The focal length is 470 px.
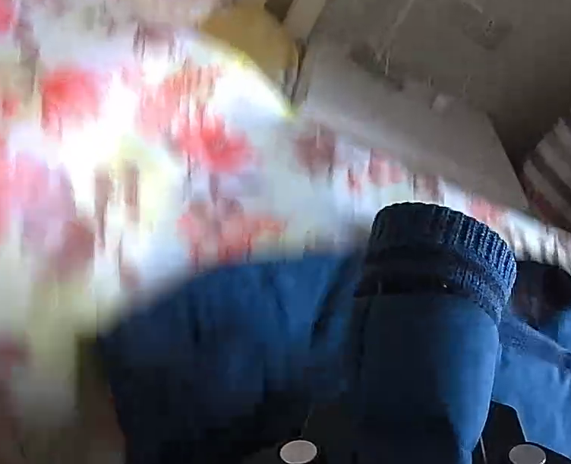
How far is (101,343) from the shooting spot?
0.215m

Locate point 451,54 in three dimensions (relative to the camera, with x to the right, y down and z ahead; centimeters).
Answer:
(39.2, -45.2, 105.5)

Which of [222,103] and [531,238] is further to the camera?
[531,238]

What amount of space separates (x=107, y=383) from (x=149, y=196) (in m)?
0.121

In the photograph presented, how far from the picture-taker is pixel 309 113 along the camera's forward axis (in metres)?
0.764

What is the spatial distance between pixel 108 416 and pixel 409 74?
41.31 inches

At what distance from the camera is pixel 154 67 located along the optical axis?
0.337 metres

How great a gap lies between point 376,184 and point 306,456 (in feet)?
1.215

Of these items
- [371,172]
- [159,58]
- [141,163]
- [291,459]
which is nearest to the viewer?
[291,459]

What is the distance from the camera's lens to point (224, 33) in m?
0.840

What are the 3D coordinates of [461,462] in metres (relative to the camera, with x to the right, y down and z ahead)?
(0.029, 0.040, 0.070)

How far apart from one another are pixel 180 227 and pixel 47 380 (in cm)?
13.7

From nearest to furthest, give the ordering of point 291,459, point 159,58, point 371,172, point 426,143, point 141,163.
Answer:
point 291,459
point 141,163
point 159,58
point 371,172
point 426,143

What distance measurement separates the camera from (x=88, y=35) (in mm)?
306

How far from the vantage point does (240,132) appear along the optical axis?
390 mm

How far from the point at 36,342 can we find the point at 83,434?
0.045m

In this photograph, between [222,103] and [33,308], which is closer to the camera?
[33,308]

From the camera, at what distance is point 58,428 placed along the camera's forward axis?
17.6cm

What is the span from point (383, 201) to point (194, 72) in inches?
7.97

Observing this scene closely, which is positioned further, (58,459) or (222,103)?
(222,103)

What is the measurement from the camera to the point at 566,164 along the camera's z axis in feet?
2.894

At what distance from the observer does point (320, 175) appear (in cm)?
40.8

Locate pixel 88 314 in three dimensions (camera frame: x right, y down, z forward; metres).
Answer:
(-0.101, 0.039, 0.217)
